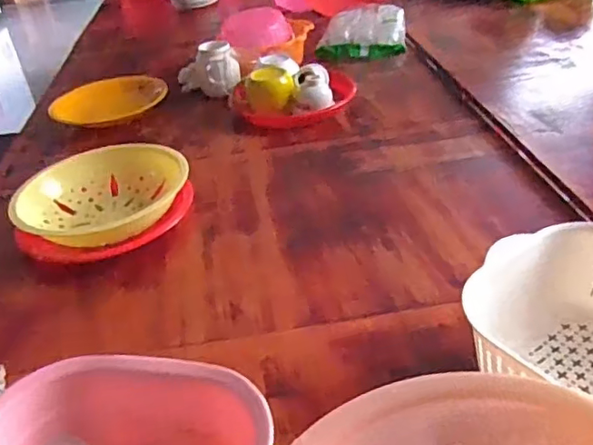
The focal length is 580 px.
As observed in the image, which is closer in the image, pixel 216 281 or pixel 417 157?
pixel 216 281

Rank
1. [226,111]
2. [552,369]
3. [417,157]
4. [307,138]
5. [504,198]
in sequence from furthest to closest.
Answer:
[226,111]
[307,138]
[417,157]
[504,198]
[552,369]

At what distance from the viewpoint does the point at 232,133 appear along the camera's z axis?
1.096 metres

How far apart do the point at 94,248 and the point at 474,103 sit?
70.2 centimetres

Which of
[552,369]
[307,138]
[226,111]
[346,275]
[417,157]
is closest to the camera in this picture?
[552,369]

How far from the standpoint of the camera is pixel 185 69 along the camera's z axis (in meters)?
1.382

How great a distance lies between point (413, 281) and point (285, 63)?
0.649 m

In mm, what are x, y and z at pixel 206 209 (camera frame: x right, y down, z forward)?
(-137, -20, 881)

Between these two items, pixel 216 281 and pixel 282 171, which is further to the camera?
pixel 282 171

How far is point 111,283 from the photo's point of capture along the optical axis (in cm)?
77.8

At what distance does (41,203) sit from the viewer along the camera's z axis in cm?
88.3

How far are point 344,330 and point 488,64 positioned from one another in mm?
801

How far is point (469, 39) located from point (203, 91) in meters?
0.620

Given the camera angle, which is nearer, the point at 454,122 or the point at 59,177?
the point at 59,177

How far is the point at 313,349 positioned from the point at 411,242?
0.756ft

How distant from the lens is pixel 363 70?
1311 millimetres

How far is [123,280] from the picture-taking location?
780mm

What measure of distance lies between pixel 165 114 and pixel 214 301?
61.2 centimetres

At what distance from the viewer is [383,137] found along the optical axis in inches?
40.40

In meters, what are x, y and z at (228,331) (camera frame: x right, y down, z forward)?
(-0.079, 0.126, 0.668)

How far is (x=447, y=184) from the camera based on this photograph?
873 millimetres

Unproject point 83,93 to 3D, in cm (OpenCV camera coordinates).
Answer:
(-44.0, -26.5, 118.8)

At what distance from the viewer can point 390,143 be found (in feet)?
3.289
